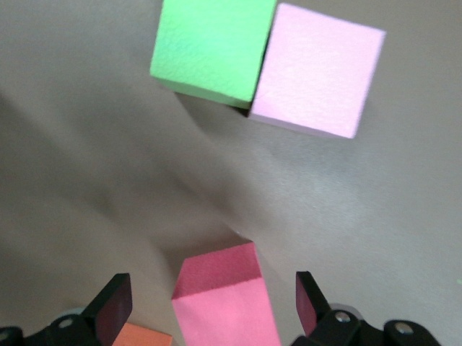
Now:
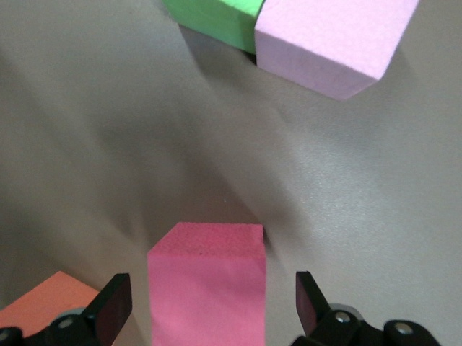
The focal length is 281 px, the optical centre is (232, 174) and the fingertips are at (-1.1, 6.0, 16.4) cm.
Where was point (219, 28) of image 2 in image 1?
[215, 98]
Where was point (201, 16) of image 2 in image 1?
[197, 92]
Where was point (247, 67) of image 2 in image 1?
[239, 119]
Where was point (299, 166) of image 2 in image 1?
[293, 193]
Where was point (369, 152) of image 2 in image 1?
[349, 174]
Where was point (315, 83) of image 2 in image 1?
[299, 130]
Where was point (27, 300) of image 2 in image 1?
out of view
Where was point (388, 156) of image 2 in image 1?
[366, 175]
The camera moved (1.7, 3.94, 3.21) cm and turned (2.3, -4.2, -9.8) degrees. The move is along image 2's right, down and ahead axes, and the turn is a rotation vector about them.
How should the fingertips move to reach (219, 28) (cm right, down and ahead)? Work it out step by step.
Same point in image 1: (215, 98)
Lens distortion: small
With the camera's turn undone = (215, 98) rotated by (-2.3, 4.2, 9.8) degrees = (248, 110)
Parallax in y = 110 - 28 = 82 px
Pixels from centre = 110 - 174 = -64 px
Depth = (focal length · move down - pixels from centre · move ahead) / parallax = (281 · 3.94 - (-64) · 3.21) / 82 = (1107.14 - (-205.44)) / 82 = 1312.58 / 82 = 16.0 cm
Right of the camera = (x - centre x) · depth / focal length = (219 - 232) · 16.0 / 281 = -0.7 cm
Down from the camera = (y - centre y) · depth / focal length = (28 - 174) · 16.0 / 281 = -8.3 cm
Offset = (right, down, depth) - fingertips = (-0.7, -8.3, 16.0) - (-1.1, 6.0, 16.4) = (0.4, -14.3, -0.4) cm
Between the fingers? no
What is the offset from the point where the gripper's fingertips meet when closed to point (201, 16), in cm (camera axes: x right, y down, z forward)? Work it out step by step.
Same point in image 1: (197, 92)
Lens distortion: small
With the camera's turn undone = (197, 92) rotated by (-2.3, 4.2, 9.8) degrees = (231, 101)
Parallax in y = 101 - 16 = 85 px
Pixels from centre = 101 - 174 = -73 px
Depth = (focal length · move down - pixels from centre · move ahead) / parallax = (281 · 3.94 - (-73) · 3.21) / 85 = (1107.14 - (-234.33)) / 85 = 1341.47 / 85 = 15.8 cm
Right of the camera = (x - centre x) · depth / focal length = (201 - 232) · 15.8 / 281 = -1.7 cm
Down from the camera = (y - centre y) · depth / focal length = (16 - 174) · 15.8 / 281 = -8.9 cm
Offset = (right, down, depth) - fingertips = (-1.7, -8.9, 15.8) - (-1.1, 6.0, 16.4) = (-0.6, -14.9, -0.6) cm
Between the fingers? no
